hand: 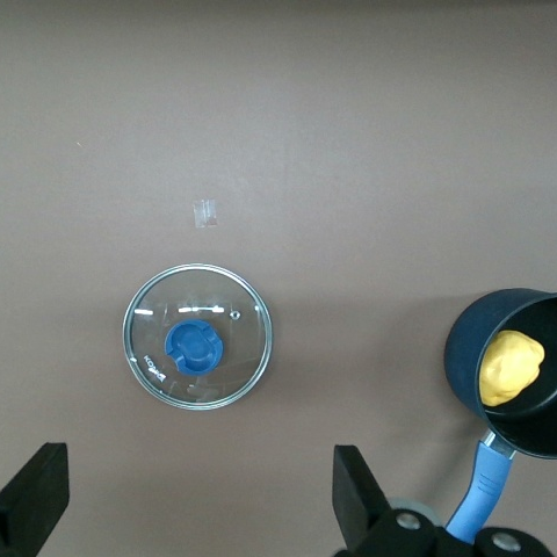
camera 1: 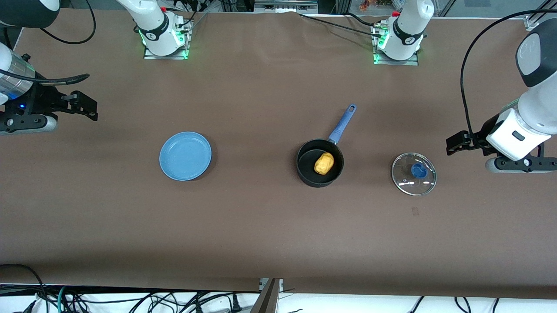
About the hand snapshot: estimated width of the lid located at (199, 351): 0.17 meters.
